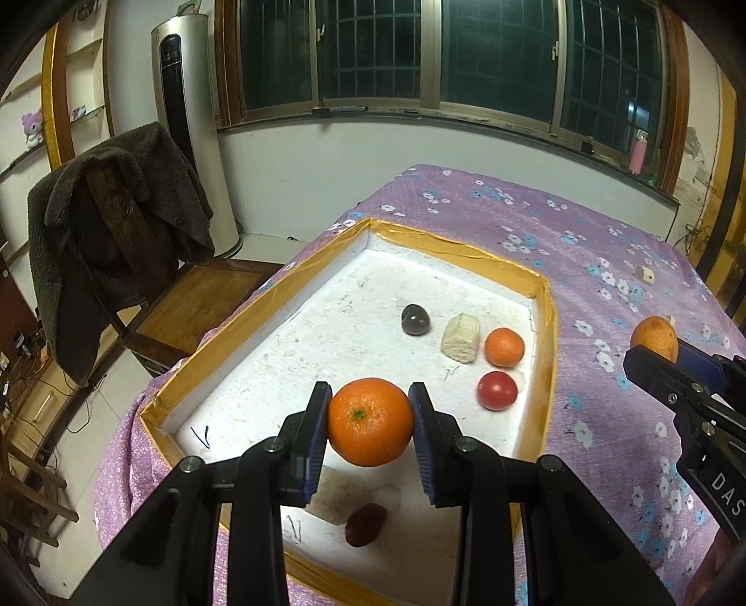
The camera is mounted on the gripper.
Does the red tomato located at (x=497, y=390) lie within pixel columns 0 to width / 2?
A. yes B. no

B. no

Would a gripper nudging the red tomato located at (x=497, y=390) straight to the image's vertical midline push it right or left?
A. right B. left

B. left

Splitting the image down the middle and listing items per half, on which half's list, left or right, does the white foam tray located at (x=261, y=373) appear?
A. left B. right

A. left

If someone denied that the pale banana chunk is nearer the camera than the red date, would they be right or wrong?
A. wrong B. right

B. right

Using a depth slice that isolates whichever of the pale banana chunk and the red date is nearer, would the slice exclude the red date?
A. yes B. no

B. no

